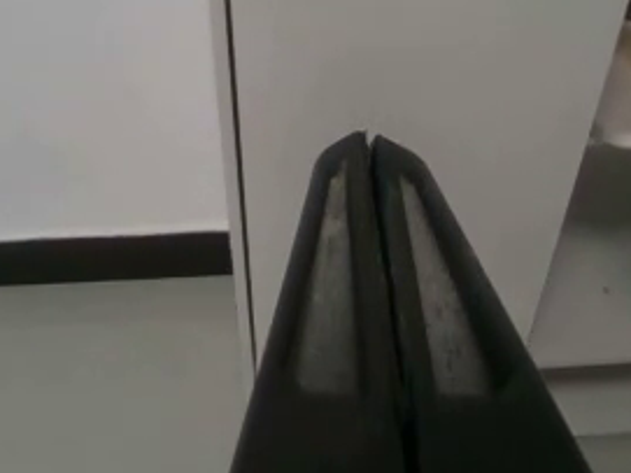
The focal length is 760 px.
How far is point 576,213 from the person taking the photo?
95.4 cm

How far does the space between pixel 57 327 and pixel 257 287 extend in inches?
18.31

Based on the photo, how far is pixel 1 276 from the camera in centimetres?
103.4

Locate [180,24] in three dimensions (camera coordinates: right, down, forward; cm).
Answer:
(-14.8, -23.1, 82.3)

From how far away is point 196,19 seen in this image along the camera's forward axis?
814 mm

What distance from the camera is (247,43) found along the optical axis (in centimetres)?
49.3

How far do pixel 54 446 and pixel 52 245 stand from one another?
259 millimetres

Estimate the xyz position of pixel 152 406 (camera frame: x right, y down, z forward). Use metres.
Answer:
(-0.197, 0.204, 0.934)

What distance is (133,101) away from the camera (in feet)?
2.899

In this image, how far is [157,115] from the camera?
0.899 metres

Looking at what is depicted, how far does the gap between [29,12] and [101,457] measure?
50.2cm

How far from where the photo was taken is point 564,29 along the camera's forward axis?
52.0 centimetres

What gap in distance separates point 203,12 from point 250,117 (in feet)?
1.058

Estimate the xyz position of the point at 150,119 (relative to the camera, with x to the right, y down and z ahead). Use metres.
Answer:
(-0.197, -0.139, 0.903)

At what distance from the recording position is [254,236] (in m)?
0.612

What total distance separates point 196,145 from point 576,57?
515 mm

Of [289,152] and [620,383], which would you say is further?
[620,383]

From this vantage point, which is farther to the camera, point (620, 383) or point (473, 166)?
point (620, 383)

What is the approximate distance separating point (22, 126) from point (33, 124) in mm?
14

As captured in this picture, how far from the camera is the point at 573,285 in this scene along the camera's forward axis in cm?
88.1
